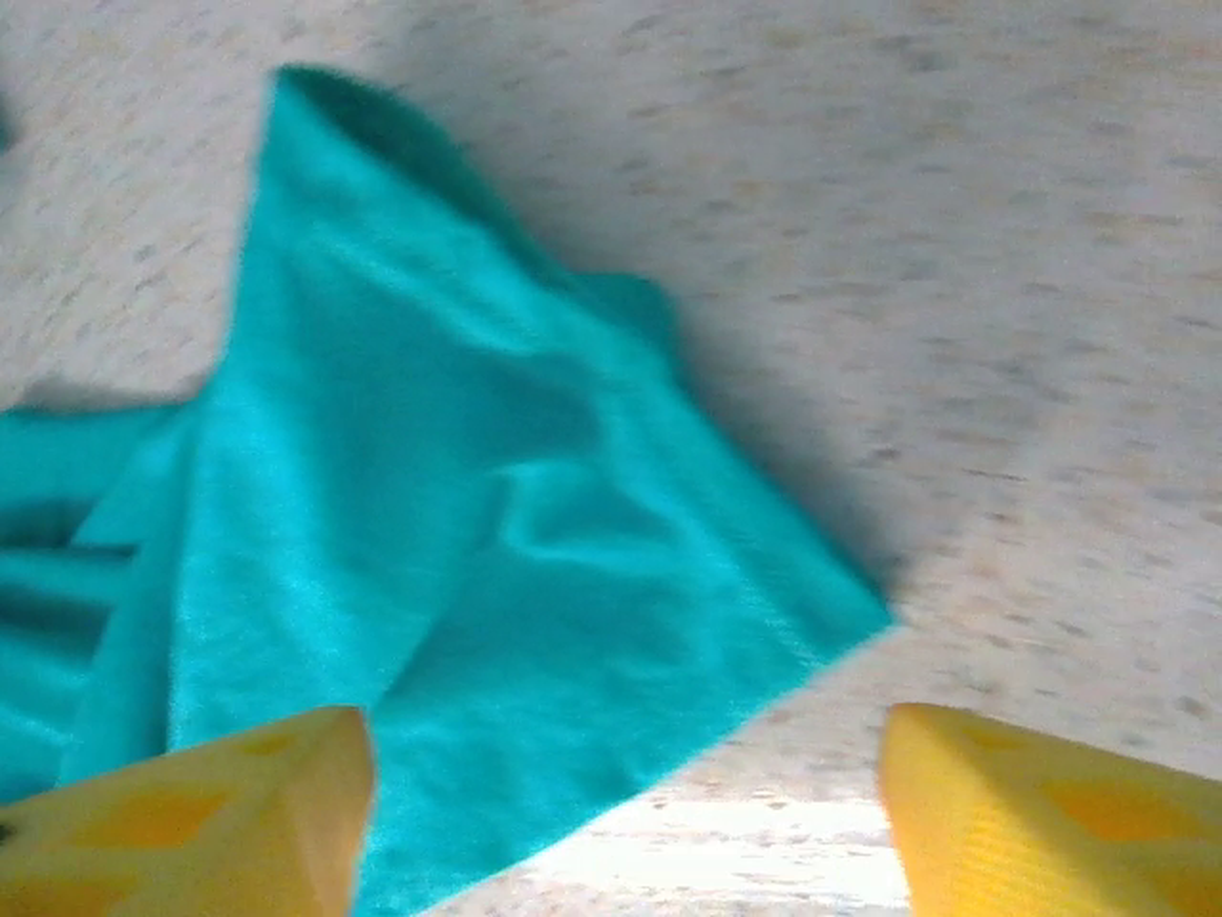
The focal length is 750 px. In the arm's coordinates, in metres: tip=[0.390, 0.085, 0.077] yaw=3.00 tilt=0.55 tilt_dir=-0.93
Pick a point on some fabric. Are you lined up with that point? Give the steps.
Fabric: at (443, 505)
Spot straight below the gripper: (741, 619)
Offset right in the picture ≈ -0.062 m
Offset up in the picture ≈ 0.022 m
Picture right, in the arm's axes = (cos(yaw), sin(yaw)) = (cos(3.00), sin(3.00)) = (-0.990, 0.141)
Picture up, in the arm's axes = (-sin(yaw), cos(yaw)) = (-0.141, -0.990)
Move = offset right × picture right + offset up × picture up = -0.062 × (-0.990, 0.141) + 0.022 × (-0.141, -0.990) = (0.058, -0.031) m
New position = tip + move = (0.390, 0.085) + (0.058, -0.031) = (0.448, 0.054) m
Length of the move = √(0.058² + (-0.031)²) = 0.066 m
Lined up (within 0.02 m)? 0.066 ≥ 0.02, so no
